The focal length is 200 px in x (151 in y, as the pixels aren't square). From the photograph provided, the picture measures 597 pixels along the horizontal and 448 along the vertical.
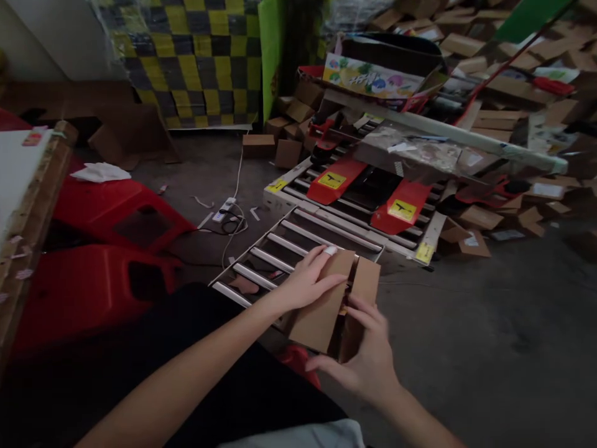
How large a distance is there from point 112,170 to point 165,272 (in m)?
0.540

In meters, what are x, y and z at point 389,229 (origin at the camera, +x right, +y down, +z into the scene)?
(0.237, 0.019, 0.546)

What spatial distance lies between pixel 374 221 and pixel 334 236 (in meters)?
0.135

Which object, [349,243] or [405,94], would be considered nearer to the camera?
[405,94]

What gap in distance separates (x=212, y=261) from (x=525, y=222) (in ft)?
5.896

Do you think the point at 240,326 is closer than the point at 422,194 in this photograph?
Yes

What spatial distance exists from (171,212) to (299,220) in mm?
582

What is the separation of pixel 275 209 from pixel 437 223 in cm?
50.0

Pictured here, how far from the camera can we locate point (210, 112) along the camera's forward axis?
130.4 centimetres

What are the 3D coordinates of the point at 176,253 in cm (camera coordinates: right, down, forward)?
(-63.2, 20.4, 96.9)

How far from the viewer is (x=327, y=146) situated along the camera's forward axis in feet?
1.800

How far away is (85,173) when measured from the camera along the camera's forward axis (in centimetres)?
58.8

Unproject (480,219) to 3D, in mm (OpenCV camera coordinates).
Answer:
(952, -31, 1133)

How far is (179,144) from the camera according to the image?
132.2 centimetres

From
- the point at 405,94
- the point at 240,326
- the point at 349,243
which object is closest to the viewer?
the point at 240,326

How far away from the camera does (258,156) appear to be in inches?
54.53

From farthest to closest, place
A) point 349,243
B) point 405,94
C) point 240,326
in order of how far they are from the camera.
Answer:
point 349,243
point 405,94
point 240,326

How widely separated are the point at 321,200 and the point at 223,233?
2.357ft

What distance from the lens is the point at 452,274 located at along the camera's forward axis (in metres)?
1.165

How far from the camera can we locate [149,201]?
681 millimetres

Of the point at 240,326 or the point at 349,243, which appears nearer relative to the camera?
the point at 240,326

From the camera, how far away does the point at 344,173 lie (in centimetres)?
59.6

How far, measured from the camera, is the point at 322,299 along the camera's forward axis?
0.980 feet
